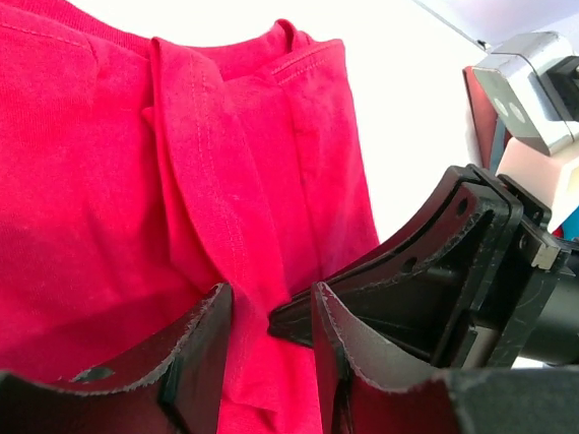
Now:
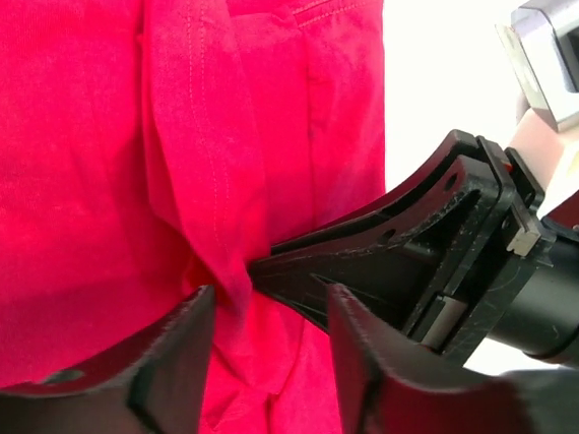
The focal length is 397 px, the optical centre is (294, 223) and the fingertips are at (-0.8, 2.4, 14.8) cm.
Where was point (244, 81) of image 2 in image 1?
[244, 138]
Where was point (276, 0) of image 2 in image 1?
[256, 63]
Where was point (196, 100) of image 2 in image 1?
[205, 159]
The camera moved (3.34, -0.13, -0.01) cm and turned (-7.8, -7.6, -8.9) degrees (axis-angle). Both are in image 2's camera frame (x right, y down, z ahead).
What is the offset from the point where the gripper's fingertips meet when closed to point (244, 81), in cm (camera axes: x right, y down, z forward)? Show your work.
Same point in image 1: (244, 138)
Lens distortion: small
Corrected for the turn = (244, 138) rotated by (7.8, 7.6, 8.9) degrees = (314, 77)
Shift in x = 314 - 244 = 70 px
Pixels from centre = 314 - 294 = 20 px
Depth = (focal length * move right - pixels from centre * move ahead) / shift = (397 * 3.34 - 20 * (-0.01)) / 70 = (1325.98 - (-0.2)) / 70 = 1326.18 / 70 = 18.9 cm
Right of the camera = (x - centre x) * depth / focal length = (244 - 294) * 18.9 / 397 = -2.4 cm
Down from the camera = (y - centre y) * depth / focal length = (81 - 223) * 18.9 / 397 = -6.8 cm
Offset = (right, down, depth) - fingertips = (-2.4, -6.8, 18.9) - (-0.8, 2.4, 14.8) = (-1.6, -9.2, 4.1) cm
Between the fingers? no
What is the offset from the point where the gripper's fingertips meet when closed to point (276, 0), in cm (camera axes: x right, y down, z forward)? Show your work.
Same point in image 1: (256, 63)
Lens distortion: small
Corrected for the turn = (256, 63) rotated by (7.8, 7.6, 8.9) degrees = (339, -4)
Shift in x = 339 - 276 = 63 px
Pixels from centre = 339 - 294 = 45 px
Depth = (focal length * move right - pixels from centre * move ahead) / shift = (397 * 3.34 - 45 * (-0.01)) / 63 = (1325.98 - (-0.45)) / 63 = 1326.43 / 63 = 21.1 cm
Right of the camera ~ -0.9 cm
Down from the camera ~ -12.0 cm
Offset = (right, down, depth) - fingertips = (-0.9, -12.0, 21.1) - (-0.8, 2.4, 14.8) = (-0.1, -14.4, 6.3) cm
Between the fingers? no
